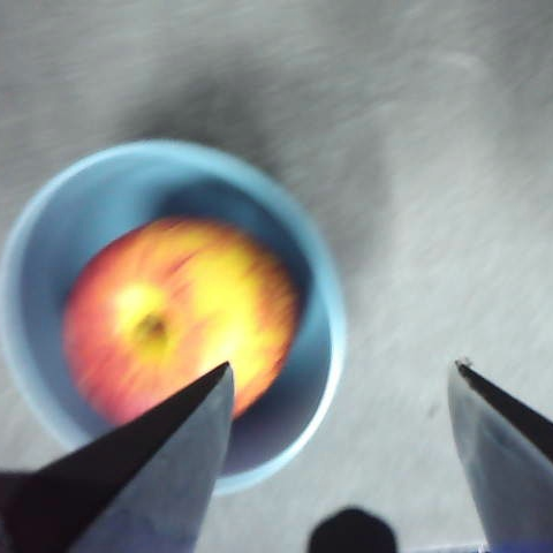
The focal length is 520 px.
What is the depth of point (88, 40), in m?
0.214
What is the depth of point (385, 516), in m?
0.250
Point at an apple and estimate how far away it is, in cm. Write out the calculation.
Pixel: (175, 313)
Opposite edges: (64, 326), (297, 311)
Size in pixels = sqrt((297 - 64)**2 + (326 - 311)**2) = 233 px
Physical size ~ 8.1 cm
Distance from the camera = focal length * physical size / size in pixels = 520 * 8.1 / 233 = 18.1 cm
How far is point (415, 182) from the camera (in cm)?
21.0
